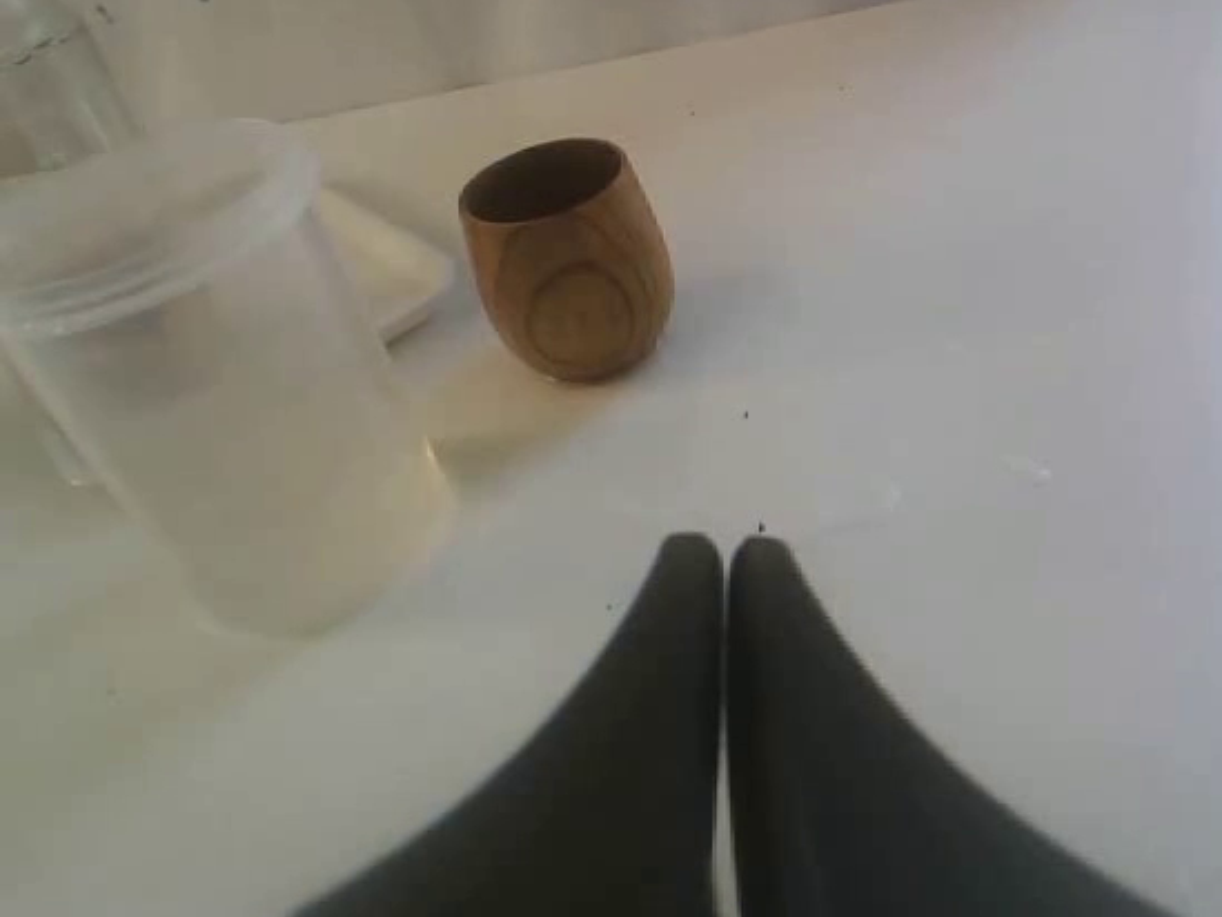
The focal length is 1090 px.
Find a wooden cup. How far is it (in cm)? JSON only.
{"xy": [570, 263], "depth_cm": 42.5}
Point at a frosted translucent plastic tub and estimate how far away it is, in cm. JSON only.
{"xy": [185, 323], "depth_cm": 31.7}
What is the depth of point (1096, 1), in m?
0.685
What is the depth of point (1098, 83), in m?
0.593
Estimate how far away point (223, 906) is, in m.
0.305
